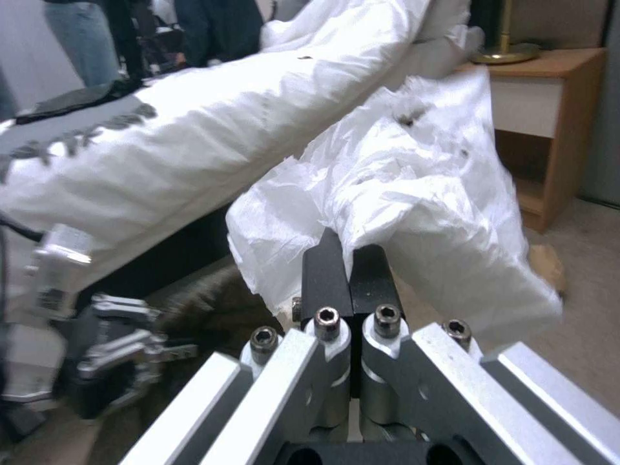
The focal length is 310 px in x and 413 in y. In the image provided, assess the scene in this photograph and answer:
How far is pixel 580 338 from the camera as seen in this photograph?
0.82 metres

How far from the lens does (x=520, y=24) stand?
44.67 inches

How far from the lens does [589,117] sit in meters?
1.12

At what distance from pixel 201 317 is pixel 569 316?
1.04m

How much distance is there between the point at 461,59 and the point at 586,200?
0.66 metres

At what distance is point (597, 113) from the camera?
1.12 metres

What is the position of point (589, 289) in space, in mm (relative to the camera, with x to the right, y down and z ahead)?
(825, 127, 926)

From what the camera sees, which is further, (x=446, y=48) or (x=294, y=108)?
(x=446, y=48)

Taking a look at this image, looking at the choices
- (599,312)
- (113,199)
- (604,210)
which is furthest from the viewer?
(604,210)

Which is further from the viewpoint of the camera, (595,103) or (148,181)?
(595,103)

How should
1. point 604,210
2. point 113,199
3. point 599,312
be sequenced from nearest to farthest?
point 113,199
point 599,312
point 604,210

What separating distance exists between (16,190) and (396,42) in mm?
965

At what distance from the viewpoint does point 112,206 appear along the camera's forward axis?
622mm

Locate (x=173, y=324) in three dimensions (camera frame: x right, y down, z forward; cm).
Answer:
(-39.0, 19.5, 88.6)

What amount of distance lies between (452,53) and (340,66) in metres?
0.51

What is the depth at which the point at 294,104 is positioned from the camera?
0.79 meters

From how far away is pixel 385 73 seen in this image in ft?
3.25

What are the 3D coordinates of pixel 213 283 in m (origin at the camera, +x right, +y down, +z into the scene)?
(-0.281, 0.110, 0.902)

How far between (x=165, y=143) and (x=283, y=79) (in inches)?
12.15

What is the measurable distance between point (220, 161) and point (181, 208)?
0.385ft

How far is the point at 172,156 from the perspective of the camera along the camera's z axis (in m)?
0.67

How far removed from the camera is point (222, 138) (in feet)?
2.33

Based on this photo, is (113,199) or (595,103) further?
(595,103)
